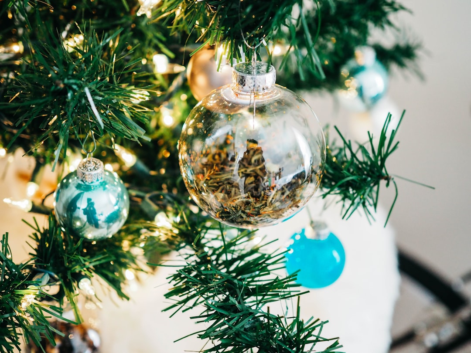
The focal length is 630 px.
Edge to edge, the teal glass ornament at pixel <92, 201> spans five centimetres.
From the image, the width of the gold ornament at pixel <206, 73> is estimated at four centimetres.
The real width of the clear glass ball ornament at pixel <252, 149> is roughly eight centimetres.
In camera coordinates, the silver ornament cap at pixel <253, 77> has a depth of thirty-three centimetres.
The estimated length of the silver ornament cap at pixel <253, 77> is two centimetres.
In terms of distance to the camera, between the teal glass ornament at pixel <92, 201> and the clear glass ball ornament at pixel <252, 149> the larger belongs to the teal glass ornament.
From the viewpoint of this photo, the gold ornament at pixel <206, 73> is forty-two centimetres away.
